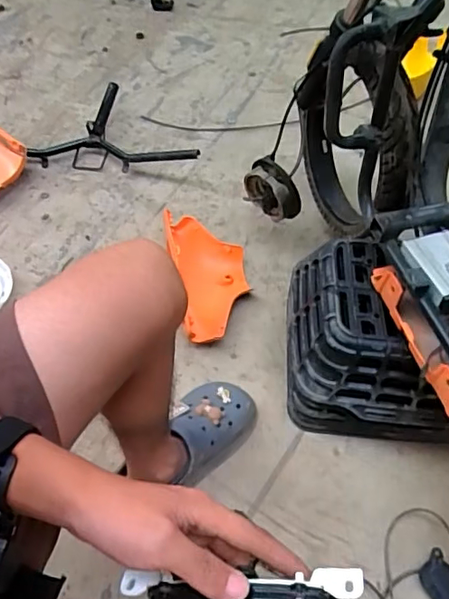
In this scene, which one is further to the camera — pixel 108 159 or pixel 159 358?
pixel 108 159

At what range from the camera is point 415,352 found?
653 mm

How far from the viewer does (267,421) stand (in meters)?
0.840

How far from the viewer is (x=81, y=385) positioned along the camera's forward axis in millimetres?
418

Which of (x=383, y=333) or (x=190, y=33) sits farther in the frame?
(x=190, y=33)

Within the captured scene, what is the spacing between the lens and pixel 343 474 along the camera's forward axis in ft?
2.599

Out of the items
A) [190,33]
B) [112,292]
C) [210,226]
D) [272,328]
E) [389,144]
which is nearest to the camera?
[112,292]

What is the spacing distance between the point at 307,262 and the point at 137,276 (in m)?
0.427

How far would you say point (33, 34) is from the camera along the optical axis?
1421 mm

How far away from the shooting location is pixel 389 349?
26.58 inches

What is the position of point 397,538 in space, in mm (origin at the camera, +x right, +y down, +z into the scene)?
(239, 329, 738)

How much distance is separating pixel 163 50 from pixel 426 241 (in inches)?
39.79

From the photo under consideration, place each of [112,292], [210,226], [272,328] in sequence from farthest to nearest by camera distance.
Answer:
[210,226], [272,328], [112,292]

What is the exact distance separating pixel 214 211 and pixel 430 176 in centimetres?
49.1

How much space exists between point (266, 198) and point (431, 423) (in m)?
0.457

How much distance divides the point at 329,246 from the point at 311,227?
333mm

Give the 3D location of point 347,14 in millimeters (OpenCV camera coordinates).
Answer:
(167, -387, 684)

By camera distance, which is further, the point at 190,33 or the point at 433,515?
the point at 190,33

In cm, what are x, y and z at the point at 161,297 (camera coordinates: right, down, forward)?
(-5.4, -0.2, 43.3)

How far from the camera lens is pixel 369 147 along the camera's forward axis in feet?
2.130

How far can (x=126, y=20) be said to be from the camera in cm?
144.1

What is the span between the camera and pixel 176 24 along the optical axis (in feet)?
4.696

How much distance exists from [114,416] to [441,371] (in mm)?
375
